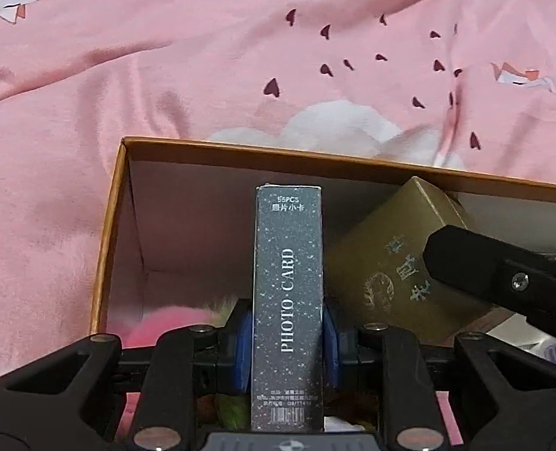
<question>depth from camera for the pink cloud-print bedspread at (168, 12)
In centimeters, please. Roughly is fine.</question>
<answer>approximately 32 cm</answer>
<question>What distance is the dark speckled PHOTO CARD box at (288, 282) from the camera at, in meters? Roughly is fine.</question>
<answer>approximately 0.14 m</answer>
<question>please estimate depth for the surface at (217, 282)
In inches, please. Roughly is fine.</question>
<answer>approximately 9 in</answer>
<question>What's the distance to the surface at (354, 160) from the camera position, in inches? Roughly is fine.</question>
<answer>approximately 6 in</answer>
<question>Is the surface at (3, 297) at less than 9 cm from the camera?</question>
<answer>no</answer>
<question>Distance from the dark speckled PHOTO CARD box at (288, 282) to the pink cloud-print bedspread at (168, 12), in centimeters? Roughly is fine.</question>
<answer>approximately 27 cm</answer>
